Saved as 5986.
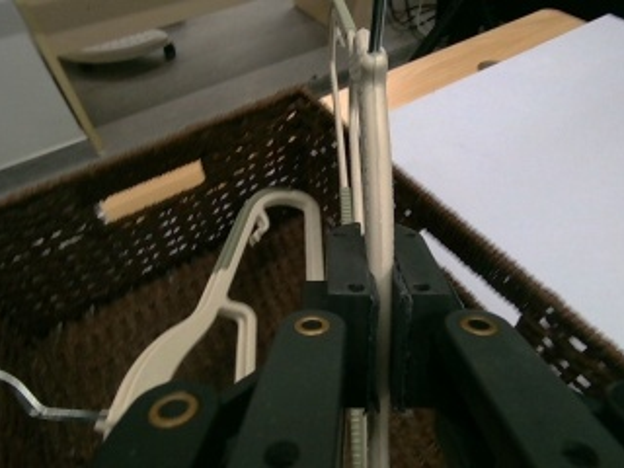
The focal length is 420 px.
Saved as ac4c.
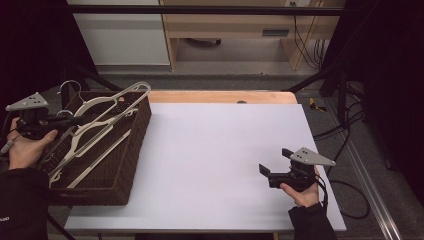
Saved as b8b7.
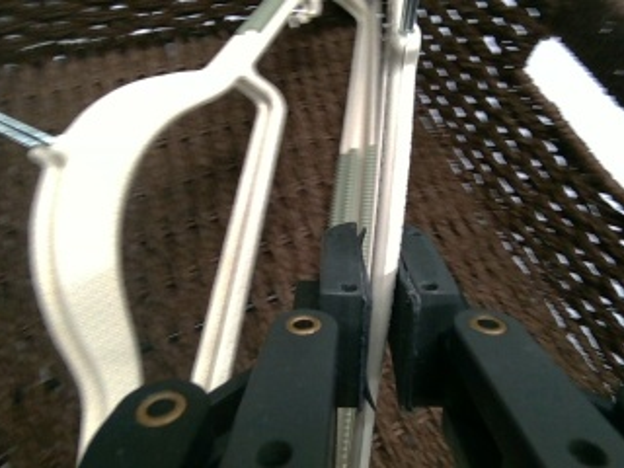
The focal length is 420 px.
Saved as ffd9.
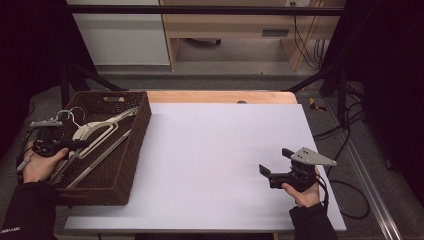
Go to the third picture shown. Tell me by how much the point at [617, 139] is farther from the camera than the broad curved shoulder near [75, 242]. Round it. 4 cm
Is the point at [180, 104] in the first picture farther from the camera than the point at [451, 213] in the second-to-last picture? yes
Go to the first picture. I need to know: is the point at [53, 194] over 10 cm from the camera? yes
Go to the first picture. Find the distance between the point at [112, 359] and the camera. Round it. 31 cm
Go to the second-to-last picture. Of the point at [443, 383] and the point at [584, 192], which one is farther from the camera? the point at [584, 192]
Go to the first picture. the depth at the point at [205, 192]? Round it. 34 cm
